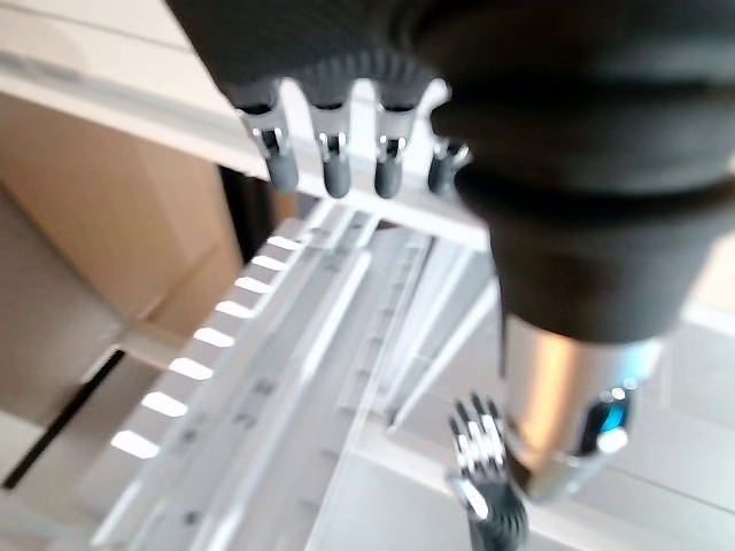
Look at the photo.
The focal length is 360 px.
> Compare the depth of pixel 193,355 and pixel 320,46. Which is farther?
pixel 193,355
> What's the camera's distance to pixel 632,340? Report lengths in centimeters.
7.2 centimeters
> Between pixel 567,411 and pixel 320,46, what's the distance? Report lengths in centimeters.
10.7 centimeters
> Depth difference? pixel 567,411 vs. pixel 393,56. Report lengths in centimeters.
3.3 centimeters
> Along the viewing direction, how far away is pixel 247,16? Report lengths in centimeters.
6.6 centimeters
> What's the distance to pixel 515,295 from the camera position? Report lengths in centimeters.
7.8 centimeters
